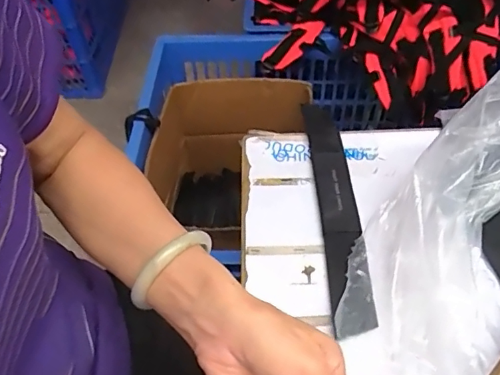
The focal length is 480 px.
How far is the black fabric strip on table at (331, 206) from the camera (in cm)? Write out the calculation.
Edge pixels: (302, 106), (334, 336)
Real size ≈ 24.4 cm
Size in the image = √((334 - 302)² + (336 - 106)²) = 232 px
Depth = focal length · real size / size in the image = 480 · 24.4 / 232 = 50.5 cm
